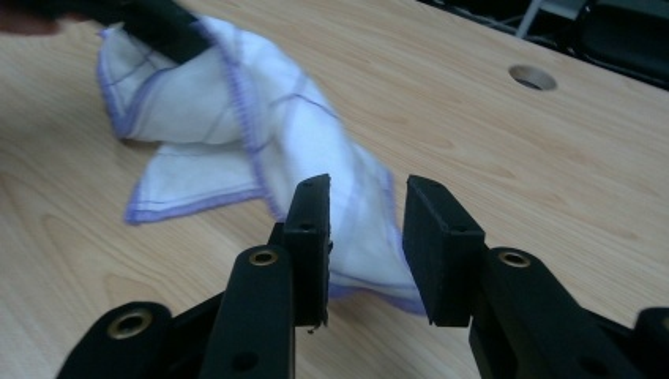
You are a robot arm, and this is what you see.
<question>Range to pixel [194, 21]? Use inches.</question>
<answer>around 7.0 inches</answer>
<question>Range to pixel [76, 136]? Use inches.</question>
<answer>around 9.3 inches</answer>
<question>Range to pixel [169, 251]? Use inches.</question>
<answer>around 7.3 inches</answer>
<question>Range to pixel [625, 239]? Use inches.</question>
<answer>around 8.9 inches</answer>
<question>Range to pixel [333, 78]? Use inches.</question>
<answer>around 12.5 inches</answer>
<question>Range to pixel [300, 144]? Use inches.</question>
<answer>around 6.7 inches</answer>
